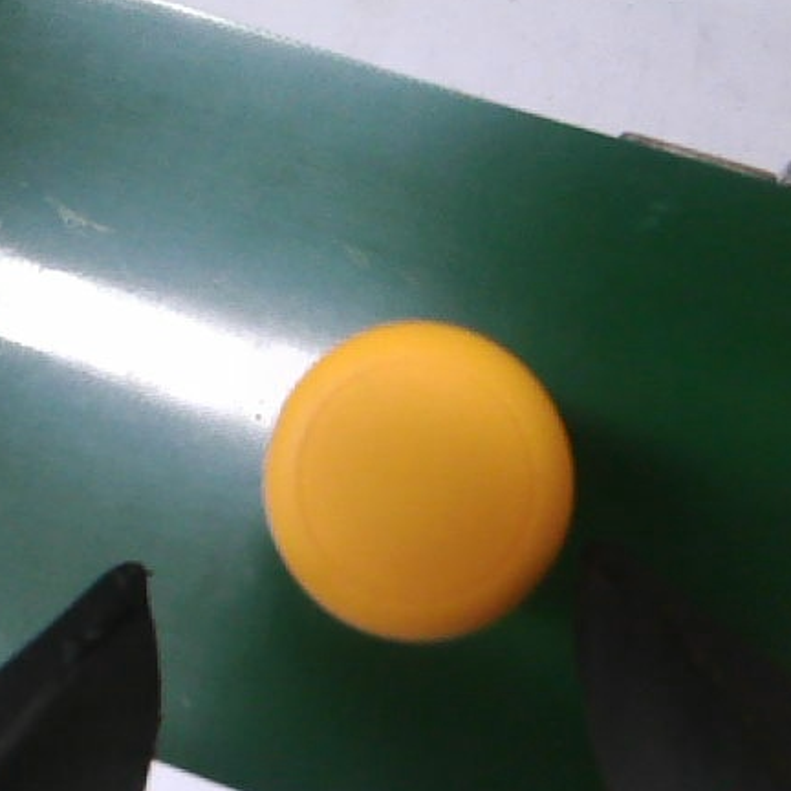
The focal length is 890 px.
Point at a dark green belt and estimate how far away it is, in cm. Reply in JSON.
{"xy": [52, 180], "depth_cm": 18.8}
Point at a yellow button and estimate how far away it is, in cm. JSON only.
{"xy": [422, 476], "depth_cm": 11.2}
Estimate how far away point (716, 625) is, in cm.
9.3
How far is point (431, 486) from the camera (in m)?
0.112
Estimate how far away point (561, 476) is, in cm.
11.3
